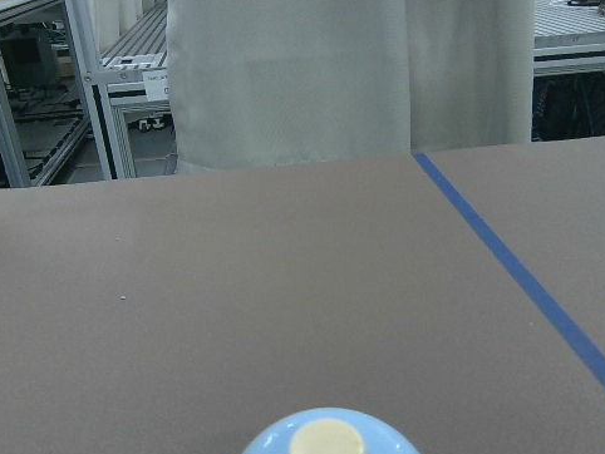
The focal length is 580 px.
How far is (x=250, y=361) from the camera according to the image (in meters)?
0.26

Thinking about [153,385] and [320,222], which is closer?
[153,385]

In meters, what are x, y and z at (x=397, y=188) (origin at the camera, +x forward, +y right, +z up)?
(0.413, 0.067, 0.027)

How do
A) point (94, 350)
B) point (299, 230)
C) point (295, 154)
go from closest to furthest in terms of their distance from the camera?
point (94, 350) < point (299, 230) < point (295, 154)

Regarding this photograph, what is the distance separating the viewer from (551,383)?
23.5 cm

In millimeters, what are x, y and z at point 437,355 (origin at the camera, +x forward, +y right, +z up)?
(254, 58, -56)

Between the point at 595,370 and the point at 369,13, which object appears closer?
the point at 595,370

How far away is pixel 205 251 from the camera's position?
13.83 inches

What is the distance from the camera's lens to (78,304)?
308 millimetres

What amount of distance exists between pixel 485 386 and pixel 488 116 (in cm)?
88.0

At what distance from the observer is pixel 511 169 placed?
431 mm

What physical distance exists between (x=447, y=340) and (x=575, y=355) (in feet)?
0.17

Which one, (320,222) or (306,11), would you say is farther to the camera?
(306,11)

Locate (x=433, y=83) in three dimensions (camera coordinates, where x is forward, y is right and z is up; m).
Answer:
(1.031, 0.233, 0.255)

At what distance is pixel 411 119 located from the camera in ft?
3.46

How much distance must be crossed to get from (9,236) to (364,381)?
266mm

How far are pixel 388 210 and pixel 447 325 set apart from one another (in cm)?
12.7

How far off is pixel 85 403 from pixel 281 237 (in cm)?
15.6

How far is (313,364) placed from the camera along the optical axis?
25.4 cm

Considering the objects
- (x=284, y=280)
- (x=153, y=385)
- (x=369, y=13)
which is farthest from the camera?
(x=369, y=13)

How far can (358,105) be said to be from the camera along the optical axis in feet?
3.29

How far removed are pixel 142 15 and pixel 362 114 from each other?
0.97m

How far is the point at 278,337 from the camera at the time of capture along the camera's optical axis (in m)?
0.27
